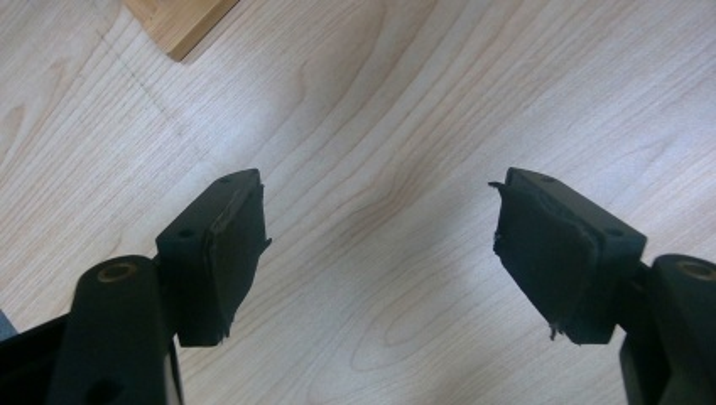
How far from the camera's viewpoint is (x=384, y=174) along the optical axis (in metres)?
0.17

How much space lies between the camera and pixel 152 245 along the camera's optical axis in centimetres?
19.5

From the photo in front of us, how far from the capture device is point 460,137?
0.553ft

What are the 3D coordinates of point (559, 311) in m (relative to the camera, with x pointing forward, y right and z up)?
(0.081, 0.045, -0.024)

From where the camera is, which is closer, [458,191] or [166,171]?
[458,191]

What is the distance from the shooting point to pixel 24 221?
8.10 inches

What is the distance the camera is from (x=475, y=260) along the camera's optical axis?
0.559ft

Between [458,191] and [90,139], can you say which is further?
[90,139]

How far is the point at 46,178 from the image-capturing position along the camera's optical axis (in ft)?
0.66

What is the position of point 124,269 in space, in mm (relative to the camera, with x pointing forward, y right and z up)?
(71, -46, -13)

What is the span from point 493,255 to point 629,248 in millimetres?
101

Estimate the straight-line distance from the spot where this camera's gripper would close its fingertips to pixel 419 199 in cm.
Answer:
6.4

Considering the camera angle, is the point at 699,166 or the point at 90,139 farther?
the point at 90,139

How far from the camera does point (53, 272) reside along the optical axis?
205mm

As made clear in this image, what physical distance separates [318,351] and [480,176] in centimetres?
11.7

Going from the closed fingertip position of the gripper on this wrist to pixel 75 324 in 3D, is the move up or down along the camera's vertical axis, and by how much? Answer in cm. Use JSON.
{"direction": "down", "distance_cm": 1.7}

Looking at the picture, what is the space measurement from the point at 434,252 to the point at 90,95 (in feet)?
0.65

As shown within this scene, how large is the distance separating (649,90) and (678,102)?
0.01 meters

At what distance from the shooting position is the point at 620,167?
6.27 inches

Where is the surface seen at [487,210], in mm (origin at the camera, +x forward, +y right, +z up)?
(168, 59, -3)

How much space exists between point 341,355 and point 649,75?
188 millimetres

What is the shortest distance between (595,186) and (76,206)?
263 mm

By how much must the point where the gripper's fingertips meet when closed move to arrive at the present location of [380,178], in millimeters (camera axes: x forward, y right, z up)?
(63, 1, 14)

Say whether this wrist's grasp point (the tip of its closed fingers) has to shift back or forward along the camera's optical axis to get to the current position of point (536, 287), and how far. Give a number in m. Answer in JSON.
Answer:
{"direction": "back", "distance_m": 0.021}

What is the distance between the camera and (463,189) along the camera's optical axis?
0.556 feet
